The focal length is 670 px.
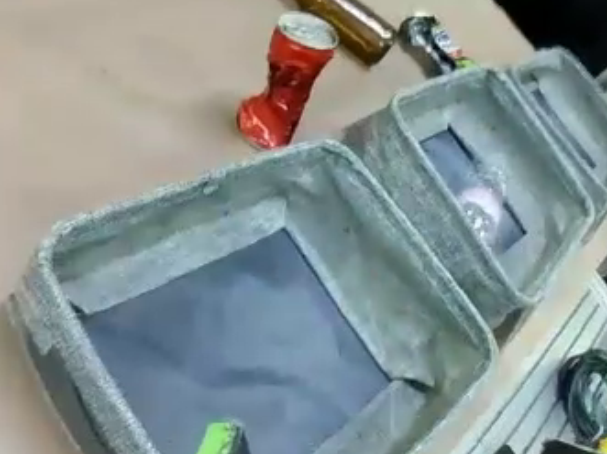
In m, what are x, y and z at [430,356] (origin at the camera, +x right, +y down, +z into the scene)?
(0.101, 0.103, 0.520)

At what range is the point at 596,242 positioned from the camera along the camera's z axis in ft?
2.890

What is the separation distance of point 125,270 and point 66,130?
13.4cm

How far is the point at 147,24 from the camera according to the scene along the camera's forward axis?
0.605 meters

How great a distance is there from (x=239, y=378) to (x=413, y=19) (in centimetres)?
58.2

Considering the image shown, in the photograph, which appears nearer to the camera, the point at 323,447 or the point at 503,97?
the point at 323,447

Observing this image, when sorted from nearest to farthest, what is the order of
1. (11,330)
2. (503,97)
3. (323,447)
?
(11,330) < (323,447) < (503,97)

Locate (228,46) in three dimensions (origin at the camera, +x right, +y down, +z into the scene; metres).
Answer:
(-0.076, -0.183, 0.653)

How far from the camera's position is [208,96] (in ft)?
1.953

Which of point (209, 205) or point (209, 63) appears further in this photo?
point (209, 63)

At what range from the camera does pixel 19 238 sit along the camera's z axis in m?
0.418

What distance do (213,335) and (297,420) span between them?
0.084 metres

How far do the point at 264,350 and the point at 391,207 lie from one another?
0.485 feet

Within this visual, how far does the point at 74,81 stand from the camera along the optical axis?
517mm

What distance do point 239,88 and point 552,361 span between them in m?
0.605

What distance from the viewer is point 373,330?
52.9 centimetres

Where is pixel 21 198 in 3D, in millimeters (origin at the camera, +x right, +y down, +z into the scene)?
(-196, -21, 434)

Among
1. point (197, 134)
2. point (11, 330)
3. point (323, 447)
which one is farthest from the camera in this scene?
point (197, 134)

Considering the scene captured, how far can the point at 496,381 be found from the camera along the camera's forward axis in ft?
1.988

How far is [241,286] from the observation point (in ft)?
1.600

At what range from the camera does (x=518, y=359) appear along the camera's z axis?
0.642 metres

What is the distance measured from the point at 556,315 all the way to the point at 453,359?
0.273m
